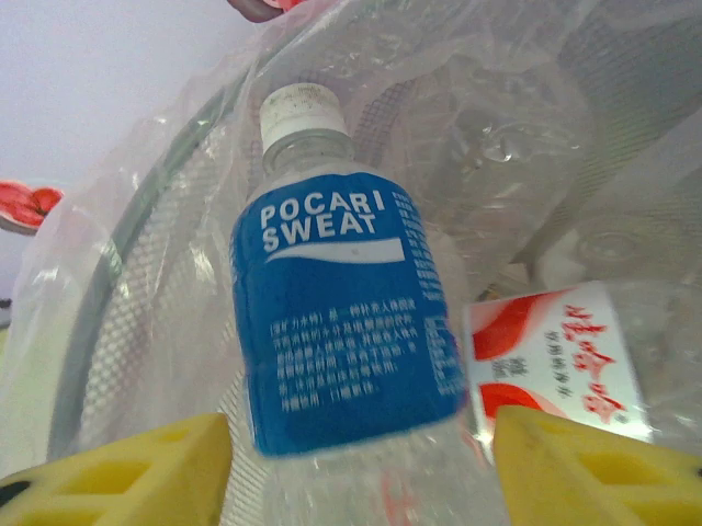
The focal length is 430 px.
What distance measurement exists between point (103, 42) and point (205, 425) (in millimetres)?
284

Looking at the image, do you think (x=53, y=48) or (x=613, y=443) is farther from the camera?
(x=53, y=48)

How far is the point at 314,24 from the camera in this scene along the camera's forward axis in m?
0.15

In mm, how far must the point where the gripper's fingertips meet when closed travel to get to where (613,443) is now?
48

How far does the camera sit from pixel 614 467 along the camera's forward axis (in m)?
0.07

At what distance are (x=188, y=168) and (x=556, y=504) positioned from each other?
0.414 ft

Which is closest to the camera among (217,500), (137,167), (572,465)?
(572,465)

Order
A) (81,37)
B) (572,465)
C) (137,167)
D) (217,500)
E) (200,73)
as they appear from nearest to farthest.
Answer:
(572,465), (217,500), (137,167), (81,37), (200,73)

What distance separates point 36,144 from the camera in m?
0.33

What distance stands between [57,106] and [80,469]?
0.32 metres

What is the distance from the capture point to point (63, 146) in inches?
13.24

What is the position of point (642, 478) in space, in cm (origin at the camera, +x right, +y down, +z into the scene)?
(4.6, 3.4, 6.7)

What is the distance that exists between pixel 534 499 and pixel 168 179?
12.3 cm

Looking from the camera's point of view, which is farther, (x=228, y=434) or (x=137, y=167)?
(x=137, y=167)

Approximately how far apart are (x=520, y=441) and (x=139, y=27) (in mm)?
307

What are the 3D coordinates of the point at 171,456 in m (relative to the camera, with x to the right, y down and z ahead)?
(-0.030, 0.032, 0.071)

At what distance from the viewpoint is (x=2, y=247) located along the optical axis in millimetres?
439

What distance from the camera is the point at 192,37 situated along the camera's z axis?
0.28 m

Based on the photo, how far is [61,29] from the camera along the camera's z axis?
0.837 feet

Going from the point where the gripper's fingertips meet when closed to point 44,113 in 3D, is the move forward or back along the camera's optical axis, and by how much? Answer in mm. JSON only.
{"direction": "forward", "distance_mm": 212}

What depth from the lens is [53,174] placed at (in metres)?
0.36

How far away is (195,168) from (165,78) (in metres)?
0.21

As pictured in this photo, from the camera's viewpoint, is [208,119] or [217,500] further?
[208,119]

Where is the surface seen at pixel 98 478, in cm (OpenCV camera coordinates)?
(-4.3, 3.6, 7.1)

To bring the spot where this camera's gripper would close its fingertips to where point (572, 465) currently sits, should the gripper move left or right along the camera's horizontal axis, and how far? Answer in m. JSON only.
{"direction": "right", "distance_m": 0.032}

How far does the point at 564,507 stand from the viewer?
0.207ft

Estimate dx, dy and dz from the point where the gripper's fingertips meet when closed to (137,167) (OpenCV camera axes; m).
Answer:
(-0.066, -0.065, 0.033)
